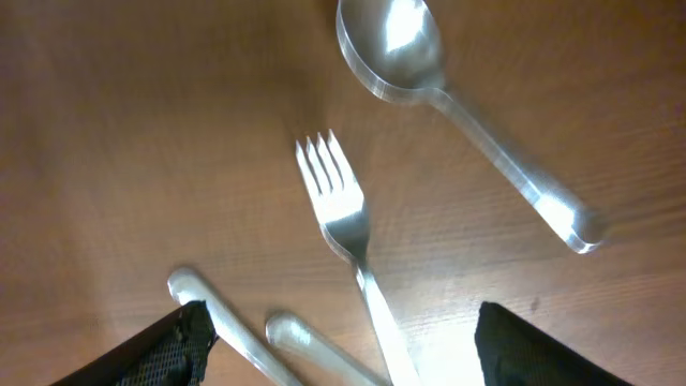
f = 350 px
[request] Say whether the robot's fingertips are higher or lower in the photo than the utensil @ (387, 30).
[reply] The robot's fingertips are lower in the photo.
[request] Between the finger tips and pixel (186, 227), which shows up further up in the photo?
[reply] Pixel (186, 227) is further up in the photo.
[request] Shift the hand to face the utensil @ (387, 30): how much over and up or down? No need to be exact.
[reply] Translate 1 inch right and 3 inches up.
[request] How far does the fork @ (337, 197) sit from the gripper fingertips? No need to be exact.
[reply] 4 inches away.
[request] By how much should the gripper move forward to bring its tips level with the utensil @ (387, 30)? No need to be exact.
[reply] Approx. 5 inches.
